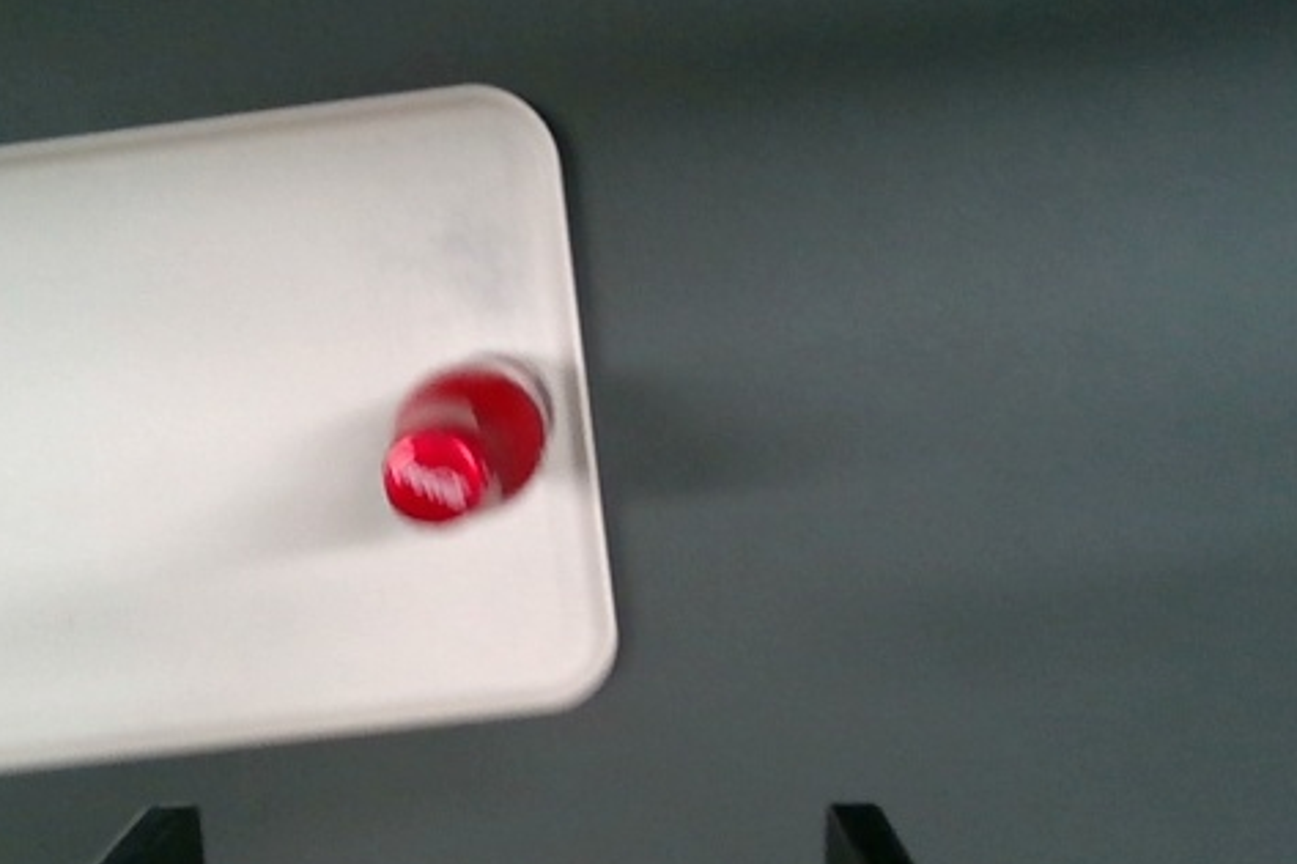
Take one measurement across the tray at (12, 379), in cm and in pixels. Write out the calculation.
Physical size ≈ 27.2 cm
Edges: (107, 134), (180, 750)
Apparent size = sqrt((180 - 107)^2 + (750 - 134)^2) = 620 px
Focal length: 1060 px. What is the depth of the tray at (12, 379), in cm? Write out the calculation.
Distance from the camera = focal length * physical size / apparent size = 1060 * 27.2 / 620 = 46.5 cm
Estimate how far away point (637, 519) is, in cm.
46.7
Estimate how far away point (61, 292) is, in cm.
45.1
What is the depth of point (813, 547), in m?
0.469
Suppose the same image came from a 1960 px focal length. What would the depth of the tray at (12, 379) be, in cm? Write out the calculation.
Distance from the camera = focal length * physical size / apparent size = 1960 * 27.2 / 620 = 86.0 cm
